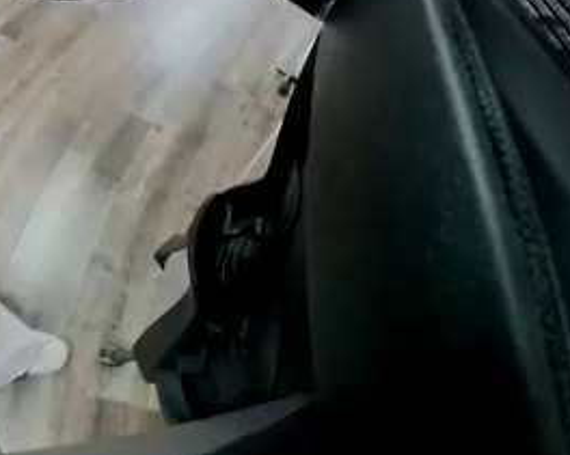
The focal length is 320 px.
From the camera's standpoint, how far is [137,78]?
3.946 feet

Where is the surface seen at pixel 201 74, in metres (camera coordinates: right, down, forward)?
(-0.368, -0.616, 1.361)

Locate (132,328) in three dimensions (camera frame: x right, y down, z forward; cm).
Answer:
(-42.1, 26.1, 90.2)

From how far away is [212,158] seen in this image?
1237 millimetres

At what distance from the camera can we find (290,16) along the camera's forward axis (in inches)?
73.36

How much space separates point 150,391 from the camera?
87.3 cm

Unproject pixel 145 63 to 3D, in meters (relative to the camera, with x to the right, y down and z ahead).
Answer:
(-0.561, -0.604, 1.243)

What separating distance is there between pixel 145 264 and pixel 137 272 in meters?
0.04

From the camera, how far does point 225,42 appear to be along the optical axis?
1.50m

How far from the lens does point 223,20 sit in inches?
60.86

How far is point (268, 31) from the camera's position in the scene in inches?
66.64

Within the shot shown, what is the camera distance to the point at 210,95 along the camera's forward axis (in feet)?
4.40

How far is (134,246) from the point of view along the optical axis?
99.5 centimetres
